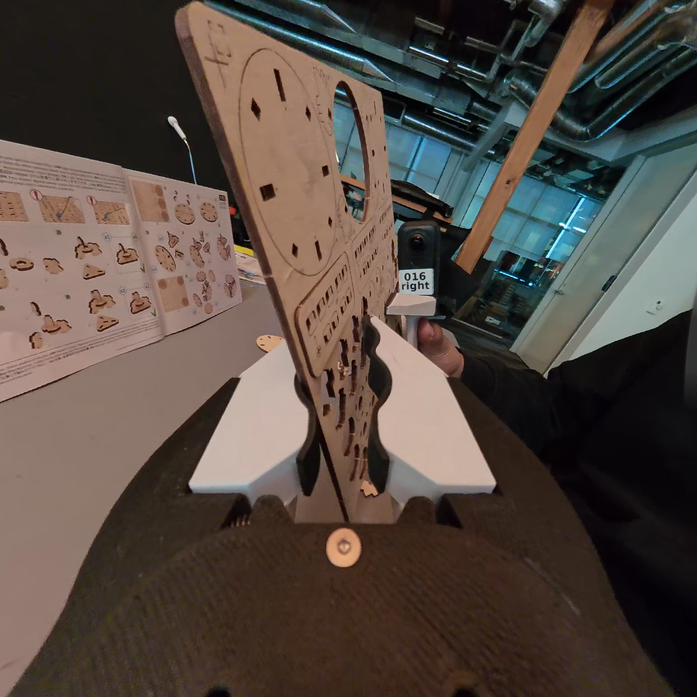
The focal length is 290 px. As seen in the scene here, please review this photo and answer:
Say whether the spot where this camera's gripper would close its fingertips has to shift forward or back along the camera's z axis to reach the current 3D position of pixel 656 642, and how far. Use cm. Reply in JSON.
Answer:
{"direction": "forward", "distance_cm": 9.0}

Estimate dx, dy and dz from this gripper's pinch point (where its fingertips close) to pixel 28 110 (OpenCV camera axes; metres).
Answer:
(-0.241, -0.165, 0.067)

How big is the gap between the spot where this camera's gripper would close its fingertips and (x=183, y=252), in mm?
304

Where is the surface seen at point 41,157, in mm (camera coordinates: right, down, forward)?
(-228, -142, 217)

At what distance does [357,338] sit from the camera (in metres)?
0.14

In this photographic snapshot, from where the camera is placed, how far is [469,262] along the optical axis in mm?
2858

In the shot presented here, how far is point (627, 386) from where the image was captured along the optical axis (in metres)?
0.34

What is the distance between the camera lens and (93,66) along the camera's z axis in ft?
0.87

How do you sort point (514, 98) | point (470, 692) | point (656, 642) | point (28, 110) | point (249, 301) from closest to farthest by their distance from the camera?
point (470, 692)
point (28, 110)
point (656, 642)
point (249, 301)
point (514, 98)

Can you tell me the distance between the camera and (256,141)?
0.07m

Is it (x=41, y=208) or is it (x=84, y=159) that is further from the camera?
(x=84, y=159)

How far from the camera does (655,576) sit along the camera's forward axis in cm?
24.9

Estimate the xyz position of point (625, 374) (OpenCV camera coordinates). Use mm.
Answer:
(327, 31, 346)

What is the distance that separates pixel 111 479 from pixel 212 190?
0.38 m

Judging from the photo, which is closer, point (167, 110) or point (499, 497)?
point (499, 497)

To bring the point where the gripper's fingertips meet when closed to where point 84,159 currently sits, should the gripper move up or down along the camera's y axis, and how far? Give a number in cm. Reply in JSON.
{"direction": "up", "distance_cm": 14.2}

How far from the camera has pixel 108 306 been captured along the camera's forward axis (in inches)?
10.76

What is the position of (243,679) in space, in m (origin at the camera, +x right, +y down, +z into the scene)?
(-0.014, 0.042, 0.038)

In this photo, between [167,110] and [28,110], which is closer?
[28,110]

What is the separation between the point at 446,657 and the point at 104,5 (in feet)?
1.63

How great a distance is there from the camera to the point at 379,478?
3.07 inches

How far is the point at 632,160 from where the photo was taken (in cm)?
324.0

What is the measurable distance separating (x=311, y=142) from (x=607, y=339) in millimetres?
3508

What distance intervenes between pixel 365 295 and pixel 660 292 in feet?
11.50

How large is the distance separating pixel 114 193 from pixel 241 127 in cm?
29.9

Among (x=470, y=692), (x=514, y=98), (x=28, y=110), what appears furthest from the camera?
(x=514, y=98)

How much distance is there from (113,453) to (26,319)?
0.12 m
